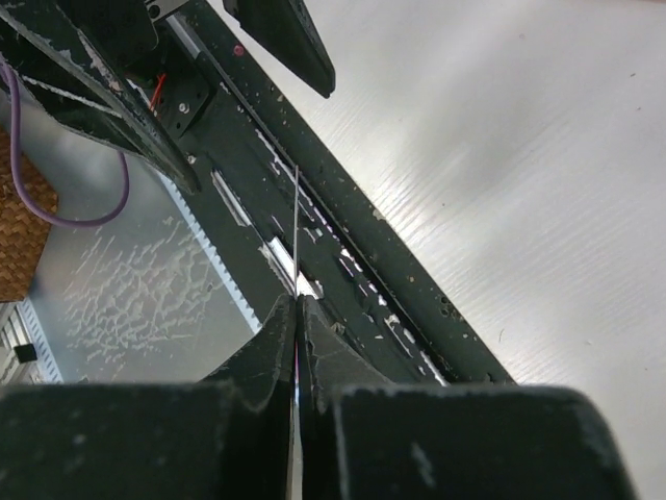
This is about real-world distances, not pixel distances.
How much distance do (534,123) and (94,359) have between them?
22.01 inches

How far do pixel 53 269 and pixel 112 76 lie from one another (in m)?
0.57

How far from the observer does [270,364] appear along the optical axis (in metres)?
0.09

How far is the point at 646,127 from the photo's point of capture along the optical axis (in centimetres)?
27.4

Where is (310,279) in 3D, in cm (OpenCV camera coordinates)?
(-2.0, 2.6, 39.3)

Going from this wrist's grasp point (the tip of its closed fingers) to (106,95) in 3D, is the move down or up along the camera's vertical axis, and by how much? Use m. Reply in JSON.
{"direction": "up", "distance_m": 0.069}

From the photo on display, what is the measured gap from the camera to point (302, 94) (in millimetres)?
394

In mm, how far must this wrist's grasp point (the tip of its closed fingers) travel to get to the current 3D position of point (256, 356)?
58

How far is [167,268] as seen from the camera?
1.589 feet

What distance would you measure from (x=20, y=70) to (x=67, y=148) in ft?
1.61

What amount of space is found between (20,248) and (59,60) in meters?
0.56

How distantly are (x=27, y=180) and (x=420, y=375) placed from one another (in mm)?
570

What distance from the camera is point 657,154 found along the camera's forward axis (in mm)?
271

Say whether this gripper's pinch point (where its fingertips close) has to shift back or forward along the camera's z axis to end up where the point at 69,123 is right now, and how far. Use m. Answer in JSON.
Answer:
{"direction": "forward", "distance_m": 0.032}

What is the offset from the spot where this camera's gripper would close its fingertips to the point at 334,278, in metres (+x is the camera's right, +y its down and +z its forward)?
(0.013, 0.007, 0.233)

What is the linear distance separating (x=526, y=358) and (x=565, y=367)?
0.076 ft

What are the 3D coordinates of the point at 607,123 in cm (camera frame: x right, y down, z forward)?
(16.5, -7.6, 28.3)

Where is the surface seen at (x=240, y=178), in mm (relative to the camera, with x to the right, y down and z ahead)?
(-89, -69, 429)

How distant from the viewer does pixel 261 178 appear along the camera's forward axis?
1.369 feet

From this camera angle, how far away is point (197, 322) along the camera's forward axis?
0.46 meters

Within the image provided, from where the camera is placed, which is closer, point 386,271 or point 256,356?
point 256,356

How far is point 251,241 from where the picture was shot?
0.42 metres

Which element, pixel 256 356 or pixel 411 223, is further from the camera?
pixel 411 223

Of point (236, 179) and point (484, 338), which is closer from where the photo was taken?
point (484, 338)

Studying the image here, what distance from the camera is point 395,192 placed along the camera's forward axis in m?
0.35

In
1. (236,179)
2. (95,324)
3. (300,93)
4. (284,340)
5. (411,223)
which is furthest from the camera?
(95,324)

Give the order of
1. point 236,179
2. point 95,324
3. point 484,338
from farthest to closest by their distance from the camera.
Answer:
1. point 95,324
2. point 236,179
3. point 484,338
